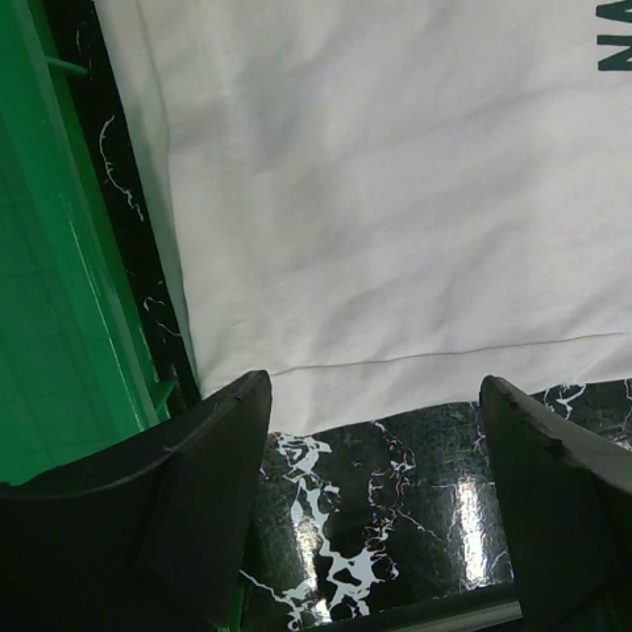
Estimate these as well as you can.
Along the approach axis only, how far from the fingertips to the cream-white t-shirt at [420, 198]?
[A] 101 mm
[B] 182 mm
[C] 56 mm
A
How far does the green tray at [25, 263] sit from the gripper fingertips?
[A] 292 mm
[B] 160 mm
B
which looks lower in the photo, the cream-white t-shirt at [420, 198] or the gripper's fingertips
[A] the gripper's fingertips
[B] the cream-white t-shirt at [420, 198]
A
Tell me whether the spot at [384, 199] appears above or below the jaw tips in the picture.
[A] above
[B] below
A
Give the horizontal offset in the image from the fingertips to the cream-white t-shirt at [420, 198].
right 18 mm
